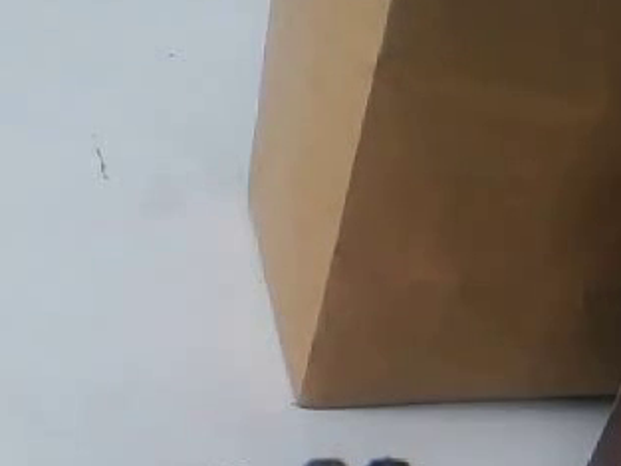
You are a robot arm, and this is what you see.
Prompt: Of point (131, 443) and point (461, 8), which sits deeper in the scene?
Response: My answer is point (131, 443).

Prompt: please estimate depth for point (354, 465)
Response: It's roughly 34.2 centimeters from the lens.

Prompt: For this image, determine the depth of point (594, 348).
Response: Around 36.0 centimeters.

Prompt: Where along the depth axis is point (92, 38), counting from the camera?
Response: Around 60.5 centimeters.

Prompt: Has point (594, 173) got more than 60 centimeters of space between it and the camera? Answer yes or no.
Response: no

